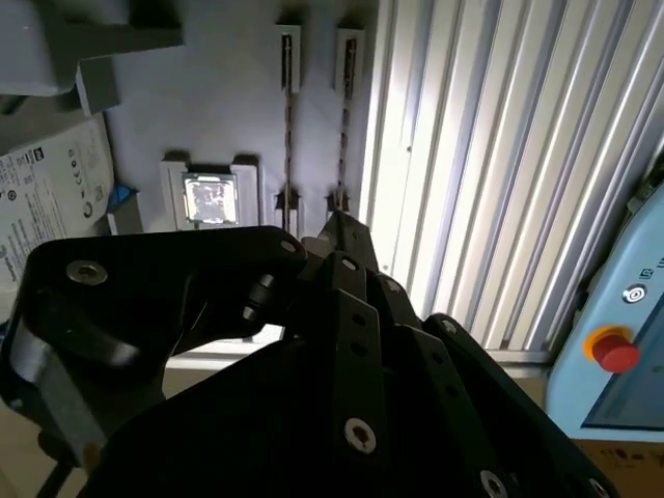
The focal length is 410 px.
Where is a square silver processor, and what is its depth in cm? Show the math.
Position in the image: (211, 194)
Opposite edges: (185, 199), (237, 199)
Size in the image = 237 - 185 = 52 px
True size ≈ 3.6 cm
Distance from the camera = focal length · true size / size in the image = 410 · 3.6 / 52 = 28.4 cm
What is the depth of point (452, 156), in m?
0.290
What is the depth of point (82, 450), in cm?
6.5
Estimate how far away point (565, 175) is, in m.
0.298
